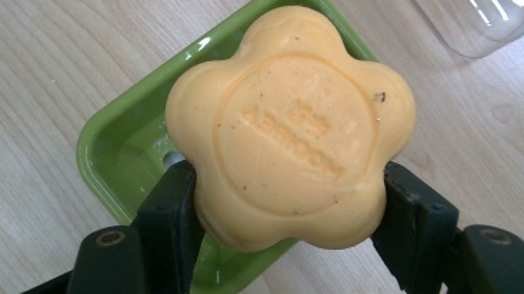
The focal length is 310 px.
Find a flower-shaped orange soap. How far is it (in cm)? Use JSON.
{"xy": [290, 114], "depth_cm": 6.8}
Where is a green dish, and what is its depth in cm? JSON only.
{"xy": [124, 144], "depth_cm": 13.9}
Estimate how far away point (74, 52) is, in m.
0.156
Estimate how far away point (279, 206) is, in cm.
7.0
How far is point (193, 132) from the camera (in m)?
0.071
